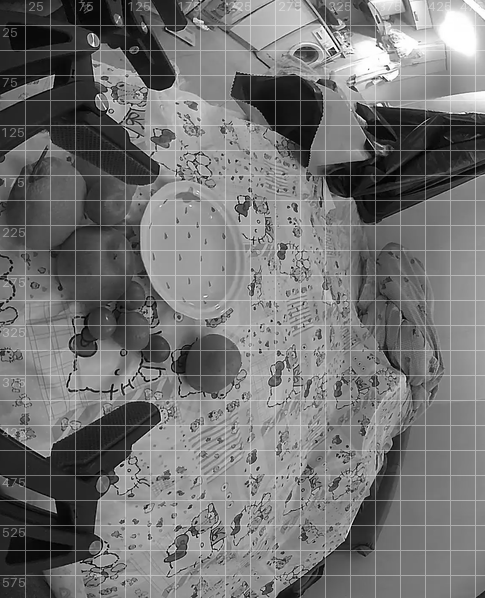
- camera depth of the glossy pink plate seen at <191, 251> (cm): 38
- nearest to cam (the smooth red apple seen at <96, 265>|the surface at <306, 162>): smooth red apple seen at <96, 265>
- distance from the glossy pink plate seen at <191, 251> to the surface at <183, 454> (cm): 29
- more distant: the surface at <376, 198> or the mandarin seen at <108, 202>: surface at <376, 198>
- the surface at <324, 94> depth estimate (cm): 45
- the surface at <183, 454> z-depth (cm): 30
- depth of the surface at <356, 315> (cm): 96
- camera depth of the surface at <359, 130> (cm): 64
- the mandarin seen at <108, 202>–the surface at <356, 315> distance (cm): 95
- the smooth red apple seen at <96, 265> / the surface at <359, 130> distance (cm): 83
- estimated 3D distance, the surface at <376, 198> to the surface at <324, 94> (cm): 104
